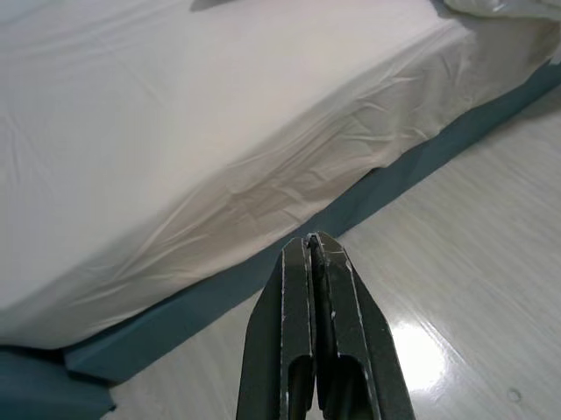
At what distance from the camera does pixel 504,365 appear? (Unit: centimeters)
The camera is 73 centimetres from pixel 504,365.
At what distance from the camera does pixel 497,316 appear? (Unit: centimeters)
The camera is 79 centimetres from pixel 497,316.
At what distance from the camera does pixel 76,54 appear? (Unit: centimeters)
The camera is 84 centimetres from pixel 76,54.
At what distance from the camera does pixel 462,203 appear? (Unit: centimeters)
The camera is 95 centimetres from pixel 462,203.
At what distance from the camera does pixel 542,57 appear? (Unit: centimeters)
The camera is 82 centimetres from pixel 542,57.
